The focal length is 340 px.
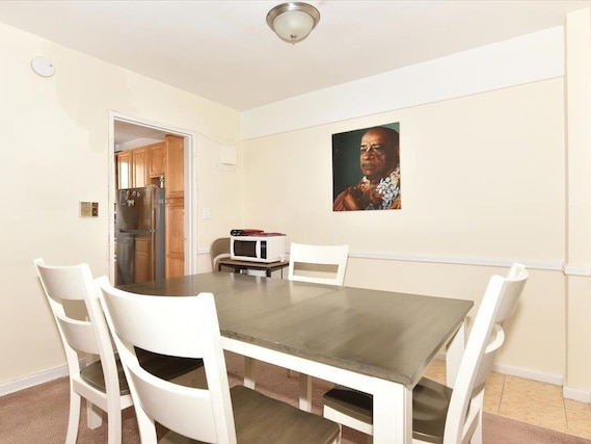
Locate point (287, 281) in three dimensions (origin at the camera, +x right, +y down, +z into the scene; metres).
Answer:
(-0.05, 0.34, 1.96)

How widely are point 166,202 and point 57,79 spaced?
178cm

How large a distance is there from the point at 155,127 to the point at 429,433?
3.08 m

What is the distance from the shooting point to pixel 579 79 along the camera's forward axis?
225 cm

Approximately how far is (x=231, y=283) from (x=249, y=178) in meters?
2.26

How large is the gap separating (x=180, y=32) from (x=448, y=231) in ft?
8.17

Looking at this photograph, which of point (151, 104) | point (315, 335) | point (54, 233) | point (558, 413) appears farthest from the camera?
point (151, 104)

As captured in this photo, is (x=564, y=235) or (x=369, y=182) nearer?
(x=564, y=235)

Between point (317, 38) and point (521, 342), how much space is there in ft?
8.69

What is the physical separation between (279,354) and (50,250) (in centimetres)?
223

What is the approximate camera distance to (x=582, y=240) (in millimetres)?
2209

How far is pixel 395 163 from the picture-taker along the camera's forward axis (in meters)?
3.01

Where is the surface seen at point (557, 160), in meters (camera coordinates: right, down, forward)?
(1.79, -0.42, 2.40)

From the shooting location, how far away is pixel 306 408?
70.0 inches

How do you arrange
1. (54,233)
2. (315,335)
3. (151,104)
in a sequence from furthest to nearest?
(151,104)
(54,233)
(315,335)

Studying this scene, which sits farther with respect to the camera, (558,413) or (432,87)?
(432,87)

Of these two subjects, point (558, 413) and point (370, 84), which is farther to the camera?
point (370, 84)

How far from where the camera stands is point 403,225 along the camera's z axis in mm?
2978

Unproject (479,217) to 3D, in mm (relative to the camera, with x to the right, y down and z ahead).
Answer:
(1402, -33, 2650)

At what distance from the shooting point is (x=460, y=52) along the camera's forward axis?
8.87ft

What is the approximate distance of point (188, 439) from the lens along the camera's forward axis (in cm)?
102

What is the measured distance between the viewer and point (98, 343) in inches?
47.2

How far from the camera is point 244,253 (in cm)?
325
